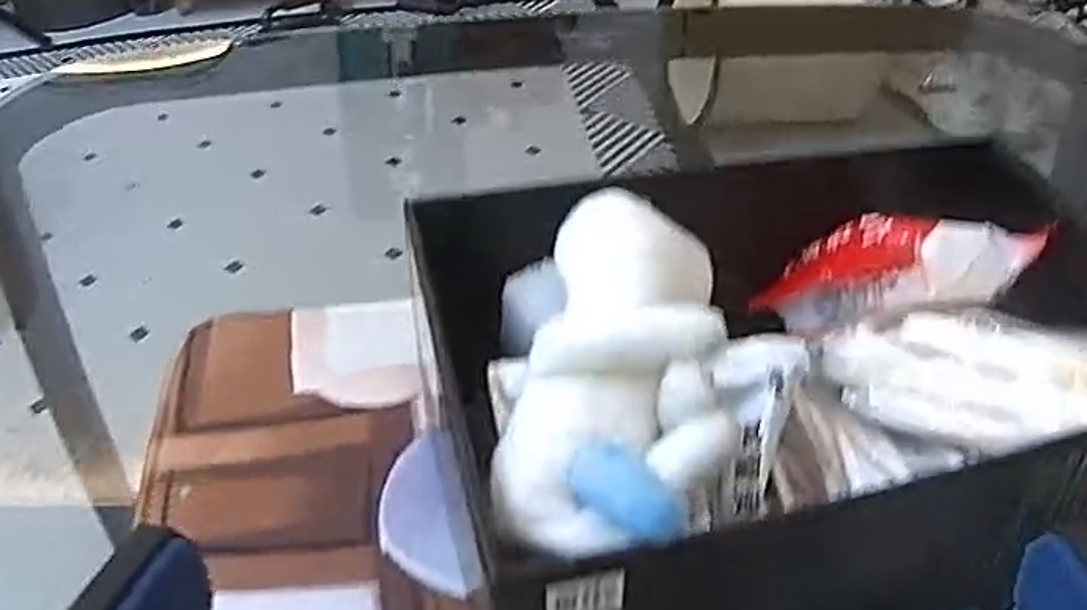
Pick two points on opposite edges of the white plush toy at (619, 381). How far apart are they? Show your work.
Real size ~ 3.7 cm
Endpoints: (527, 355), (721, 410)
Size in the image = sqrt((721 - 527)**2 + (410 - 355)**2) = 202 px
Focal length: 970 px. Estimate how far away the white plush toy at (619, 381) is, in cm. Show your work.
Distance = focal length * real size / size in the image = 970 * 3.7 / 202 = 17.8 cm
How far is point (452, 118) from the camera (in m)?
0.462
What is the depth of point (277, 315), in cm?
31.4
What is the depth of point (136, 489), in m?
0.247
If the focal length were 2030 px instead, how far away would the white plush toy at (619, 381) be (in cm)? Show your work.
Distance = focal length * real size / size in the image = 2030 * 3.7 / 202 = 37.2 cm
